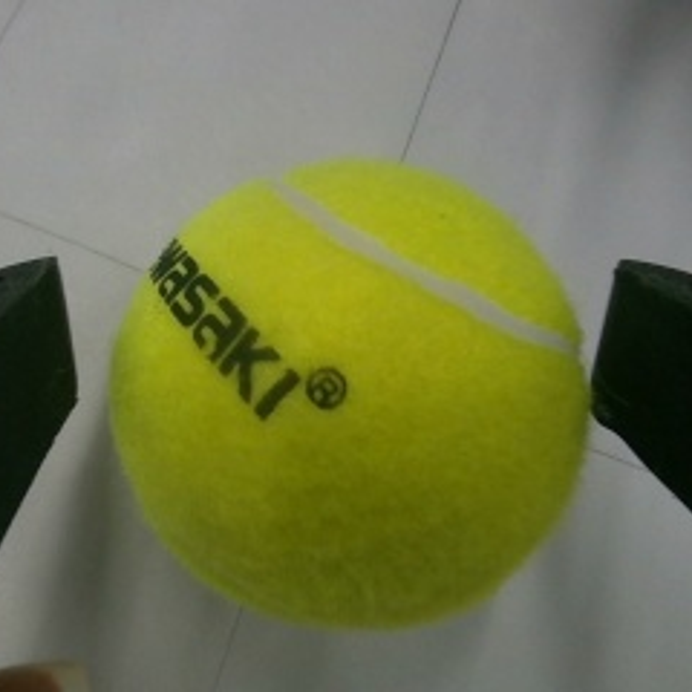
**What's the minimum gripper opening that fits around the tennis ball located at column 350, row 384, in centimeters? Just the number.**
6

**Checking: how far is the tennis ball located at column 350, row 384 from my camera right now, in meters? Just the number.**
0.06

